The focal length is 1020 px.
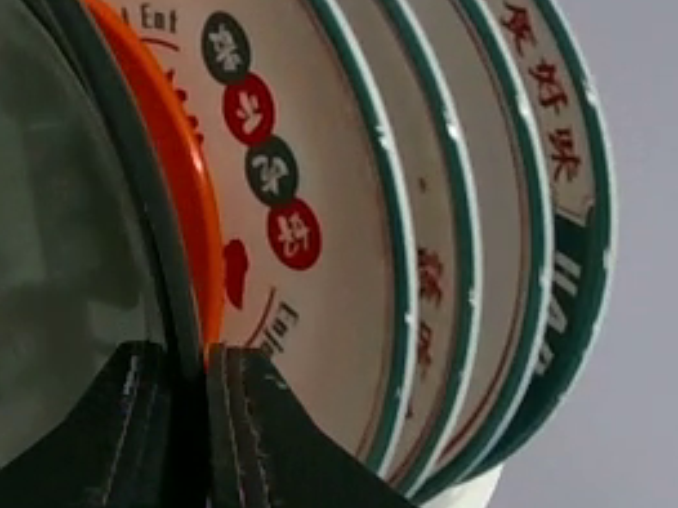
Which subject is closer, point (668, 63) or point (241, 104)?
point (241, 104)

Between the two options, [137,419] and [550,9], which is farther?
[550,9]

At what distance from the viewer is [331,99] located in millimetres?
221

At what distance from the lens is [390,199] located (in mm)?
208

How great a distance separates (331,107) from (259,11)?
3.1 centimetres

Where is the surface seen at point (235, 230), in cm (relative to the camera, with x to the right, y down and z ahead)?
(-2.7, -0.6, 26.2)

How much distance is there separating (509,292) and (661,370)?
8.05 inches

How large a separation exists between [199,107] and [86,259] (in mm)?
106

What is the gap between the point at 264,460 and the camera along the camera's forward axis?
3.81 inches

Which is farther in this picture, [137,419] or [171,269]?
[171,269]

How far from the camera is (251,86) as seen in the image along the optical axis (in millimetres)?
248

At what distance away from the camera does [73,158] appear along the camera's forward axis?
6.20 inches

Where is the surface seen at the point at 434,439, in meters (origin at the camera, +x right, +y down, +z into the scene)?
(0.021, 0.042, 0.238)

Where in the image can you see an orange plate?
(163,143)

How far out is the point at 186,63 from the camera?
260 millimetres

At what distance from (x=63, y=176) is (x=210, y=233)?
0.263 feet

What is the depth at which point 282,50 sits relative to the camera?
0.763 ft

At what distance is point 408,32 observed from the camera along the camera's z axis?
0.219 m
